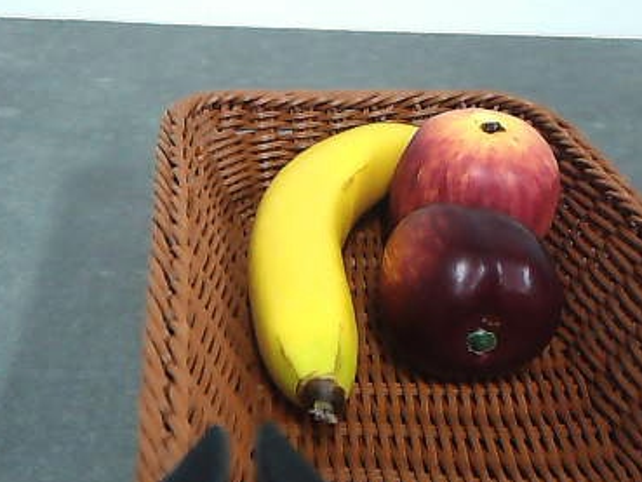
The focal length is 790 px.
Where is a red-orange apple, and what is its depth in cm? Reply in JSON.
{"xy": [477, 164], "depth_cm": 31.7}
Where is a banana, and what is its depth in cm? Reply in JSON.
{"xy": [308, 267], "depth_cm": 29.2}
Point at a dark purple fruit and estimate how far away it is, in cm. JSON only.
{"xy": [468, 286], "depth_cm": 26.9}
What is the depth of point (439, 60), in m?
0.650
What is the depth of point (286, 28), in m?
0.708
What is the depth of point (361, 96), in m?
0.400
